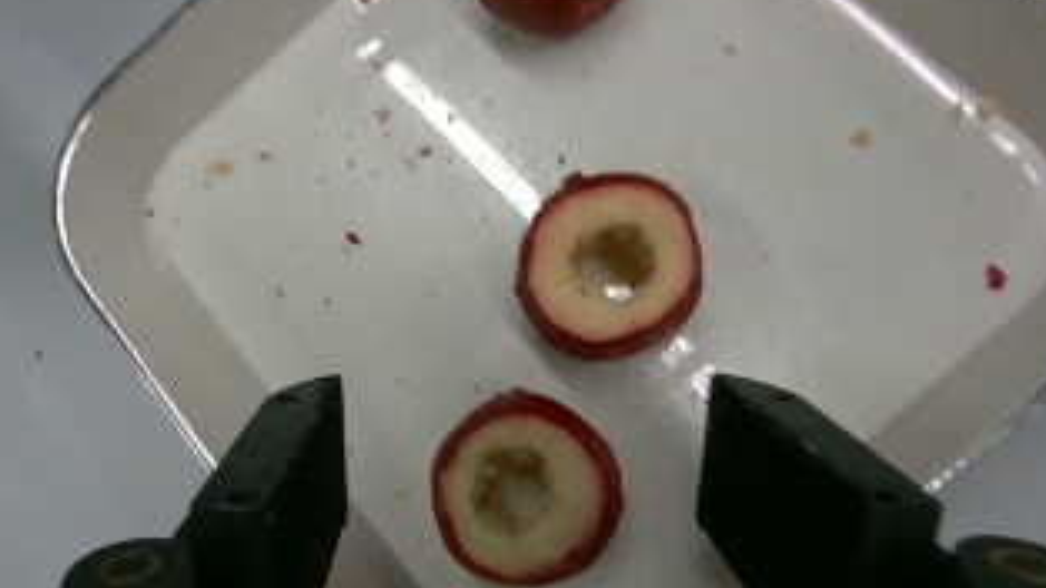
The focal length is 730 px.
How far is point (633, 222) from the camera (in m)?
0.112
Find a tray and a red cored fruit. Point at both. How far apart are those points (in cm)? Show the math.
Tray: pixel (900, 131), depth ≈ 12.6 cm
Red cored fruit: pixel (526, 486), depth ≈ 11.3 cm
Offset across the image ≈ 8.9 cm
Depth offset = 12.6 − 11.3 = 1.3 cm
Straight-line distance = √(offset across the image² + depth offset²) = √(8.9² + 1.3²) = 9.0 cm
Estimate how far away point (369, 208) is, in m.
0.144
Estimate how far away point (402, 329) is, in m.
0.139
